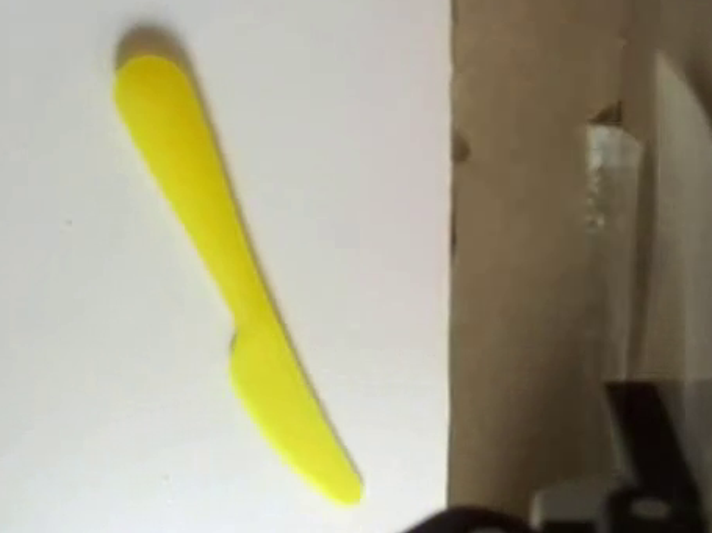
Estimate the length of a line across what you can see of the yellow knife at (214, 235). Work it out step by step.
Actual size ~ 17.0 cm
Edge pixels: (131, 32), (320, 494)
Apparent size = sqrt((320 - 131)**2 + (494 - 32)**2) = 499 px
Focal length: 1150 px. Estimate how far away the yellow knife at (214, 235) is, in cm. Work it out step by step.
Depth = focal length * actual size / apparent size = 1150 * 17.0 / 499 = 39.2 cm
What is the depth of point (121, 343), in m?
0.373
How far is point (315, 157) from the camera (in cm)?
35.9
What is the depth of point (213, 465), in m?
0.399
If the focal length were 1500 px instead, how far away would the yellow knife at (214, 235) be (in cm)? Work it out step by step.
Depth = focal length * actual size / apparent size = 1500 * 17.0 / 499 = 51.1 cm
